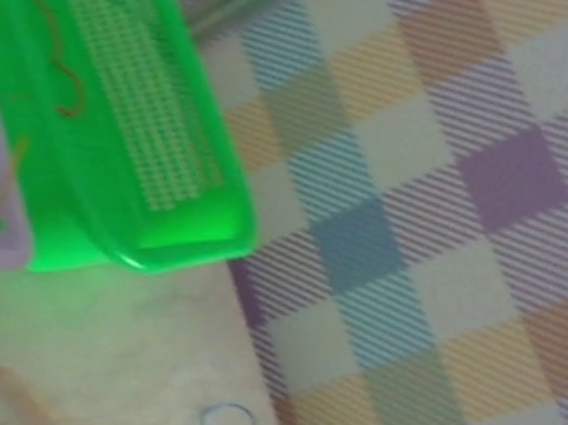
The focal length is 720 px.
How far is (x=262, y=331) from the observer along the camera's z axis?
83.8 cm

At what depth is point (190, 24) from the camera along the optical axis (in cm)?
90.7

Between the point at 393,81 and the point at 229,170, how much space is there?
29.2cm

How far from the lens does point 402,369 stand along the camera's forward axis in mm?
774

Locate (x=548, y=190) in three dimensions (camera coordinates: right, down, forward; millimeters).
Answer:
(264, -20, 752)

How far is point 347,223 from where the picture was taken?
0.824m

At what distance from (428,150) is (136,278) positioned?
372 millimetres

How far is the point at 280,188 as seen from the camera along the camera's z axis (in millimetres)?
860

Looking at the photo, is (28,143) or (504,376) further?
(504,376)

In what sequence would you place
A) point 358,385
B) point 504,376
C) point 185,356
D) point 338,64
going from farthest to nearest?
1. point 338,64
2. point 358,385
3. point 504,376
4. point 185,356

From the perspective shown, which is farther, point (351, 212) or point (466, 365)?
point (351, 212)

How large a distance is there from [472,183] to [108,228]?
19.17 inches

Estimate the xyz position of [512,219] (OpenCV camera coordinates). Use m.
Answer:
(0.231, 0.009, 0.760)

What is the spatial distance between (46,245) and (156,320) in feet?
0.612

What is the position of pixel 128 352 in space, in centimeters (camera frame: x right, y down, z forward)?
(-11.9, 10.7, 53.4)

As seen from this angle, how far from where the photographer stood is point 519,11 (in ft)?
2.595

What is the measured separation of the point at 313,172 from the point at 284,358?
0.218 metres

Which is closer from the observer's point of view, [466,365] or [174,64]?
[174,64]

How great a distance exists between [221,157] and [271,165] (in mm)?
252

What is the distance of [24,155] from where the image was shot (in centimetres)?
38.8

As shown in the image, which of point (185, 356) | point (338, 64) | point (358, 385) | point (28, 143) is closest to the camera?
point (28, 143)

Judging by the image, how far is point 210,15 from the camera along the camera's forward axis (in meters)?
0.898

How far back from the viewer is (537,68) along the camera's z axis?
0.776 metres
